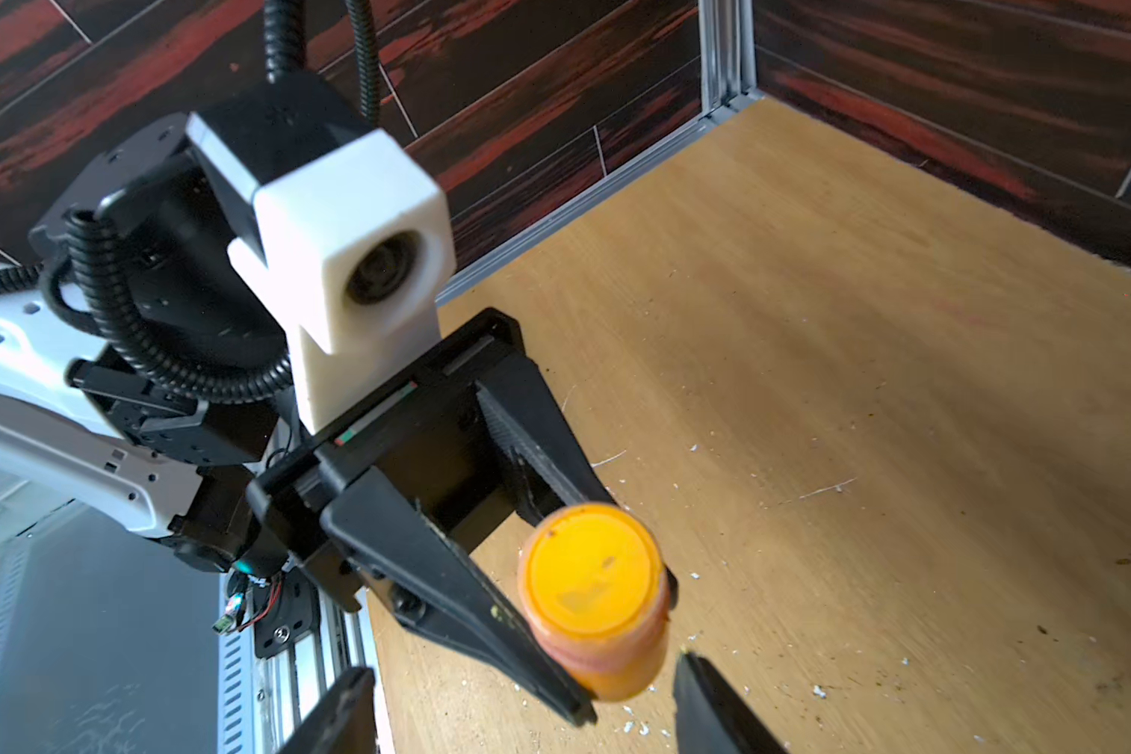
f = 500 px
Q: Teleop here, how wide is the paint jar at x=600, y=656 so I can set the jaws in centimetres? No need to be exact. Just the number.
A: 3
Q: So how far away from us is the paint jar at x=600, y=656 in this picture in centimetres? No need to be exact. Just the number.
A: 11
